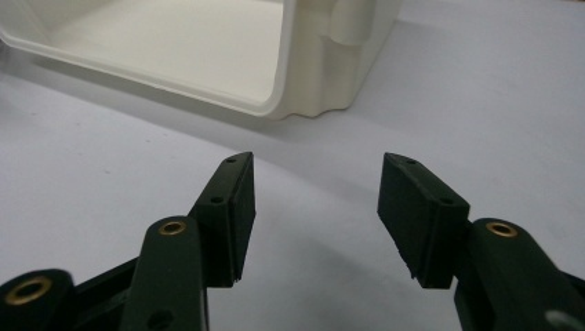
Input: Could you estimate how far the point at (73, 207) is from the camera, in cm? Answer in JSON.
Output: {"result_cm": 14.4}
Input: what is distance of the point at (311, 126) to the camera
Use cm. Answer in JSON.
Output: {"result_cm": 17.6}
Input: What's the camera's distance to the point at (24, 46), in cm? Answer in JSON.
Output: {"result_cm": 21.0}
